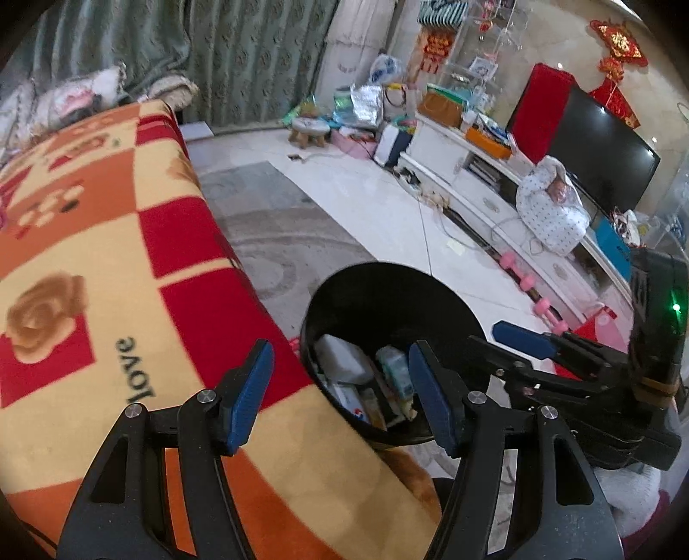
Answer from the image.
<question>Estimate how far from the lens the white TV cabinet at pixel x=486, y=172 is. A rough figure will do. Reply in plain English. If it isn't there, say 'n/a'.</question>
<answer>Seen from the camera, the white TV cabinet at pixel x=486, y=172 lies at a depth of 49 in.</answer>
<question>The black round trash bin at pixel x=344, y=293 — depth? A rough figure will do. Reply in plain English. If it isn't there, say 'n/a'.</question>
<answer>The image puts the black round trash bin at pixel x=344, y=293 at a depth of 12 in.</answer>
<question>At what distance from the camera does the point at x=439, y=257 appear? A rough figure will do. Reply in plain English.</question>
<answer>The distance between the lens and the point at x=439, y=257 is 46 in.</answer>
